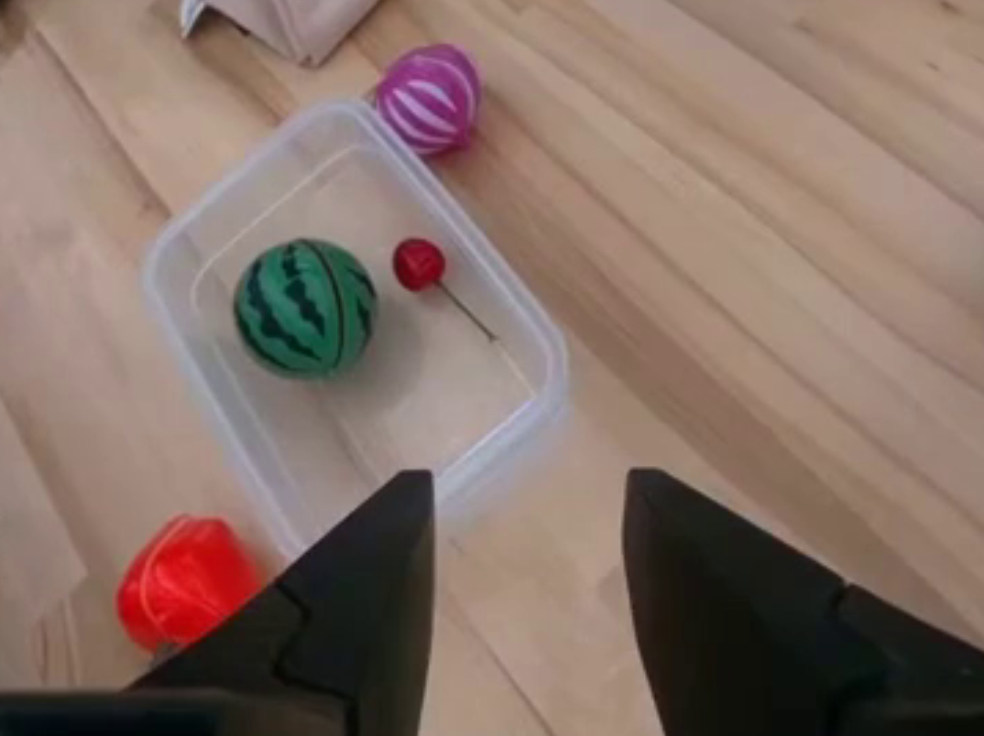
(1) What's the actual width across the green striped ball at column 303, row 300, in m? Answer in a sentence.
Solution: The green striped ball at column 303, row 300 is approximately 0.058 m in width.
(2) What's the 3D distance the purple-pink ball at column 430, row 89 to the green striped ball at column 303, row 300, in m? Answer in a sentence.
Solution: The purple-pink ball at column 430, row 89 and the green striped ball at column 303, row 300 sit about 0.116 m from each other.
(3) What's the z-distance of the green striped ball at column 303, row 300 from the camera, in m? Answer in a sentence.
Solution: In this image, the depth of the green striped ball at column 303, row 300 is roughly 0.367 m.
